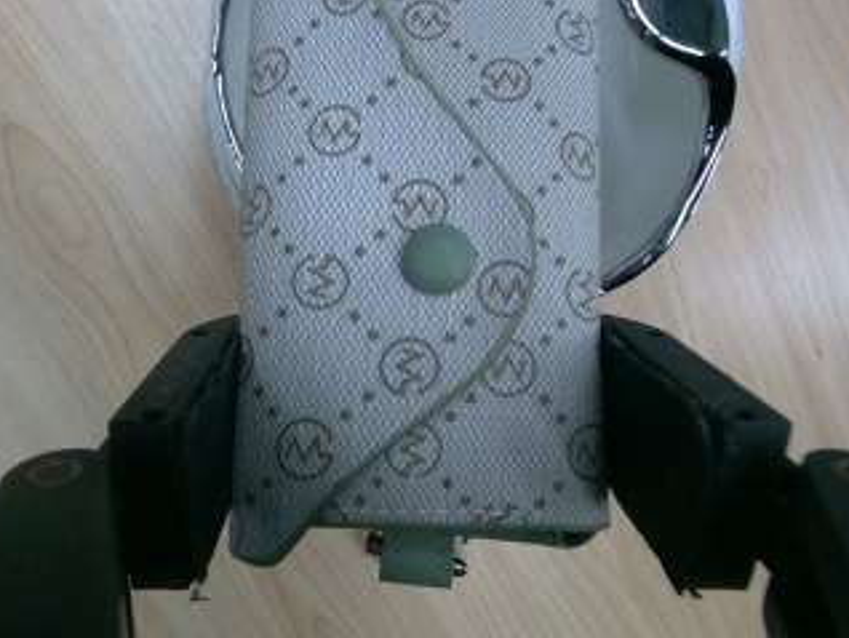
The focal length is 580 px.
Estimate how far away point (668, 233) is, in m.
0.141
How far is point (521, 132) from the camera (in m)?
0.087
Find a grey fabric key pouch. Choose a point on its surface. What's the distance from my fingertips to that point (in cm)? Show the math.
Where the fingertips would meet: at (416, 351), depth ≈ 11.2 cm
Grey fabric key pouch: at (420, 401), depth ≈ 8.1 cm
Forward = object depth - fingertip depth = 8.1 - 11.2 = -3.1 cm
Right of the fingertips ≈ -0.2 cm
Down from the fingertips ≈ 0.5 cm
Straight-line distance = √(forward² + right² + down²) = √((-3.1)² + (-0.2)² + 0.5²) = 3.1 cm
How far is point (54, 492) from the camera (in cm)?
6.2
